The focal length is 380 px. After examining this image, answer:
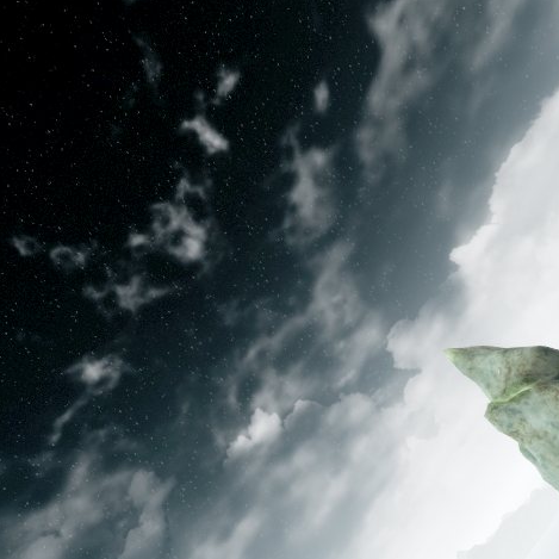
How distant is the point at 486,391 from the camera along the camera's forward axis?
134ft

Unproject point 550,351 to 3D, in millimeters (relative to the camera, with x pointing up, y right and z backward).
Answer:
(-6488, 25023, -38308)

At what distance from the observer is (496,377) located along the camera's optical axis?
40.3m

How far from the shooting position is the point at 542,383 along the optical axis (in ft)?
122

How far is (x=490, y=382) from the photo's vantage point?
4075cm

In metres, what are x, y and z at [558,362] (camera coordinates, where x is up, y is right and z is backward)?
(-7.48, 25.39, -37.82)

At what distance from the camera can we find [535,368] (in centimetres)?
3810

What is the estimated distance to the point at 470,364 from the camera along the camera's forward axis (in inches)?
1694

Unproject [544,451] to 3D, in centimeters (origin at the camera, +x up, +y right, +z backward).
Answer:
(-1437, 2223, -3520)

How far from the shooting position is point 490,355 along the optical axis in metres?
41.7

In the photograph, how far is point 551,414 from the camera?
116ft

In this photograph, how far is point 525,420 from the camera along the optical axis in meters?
37.0
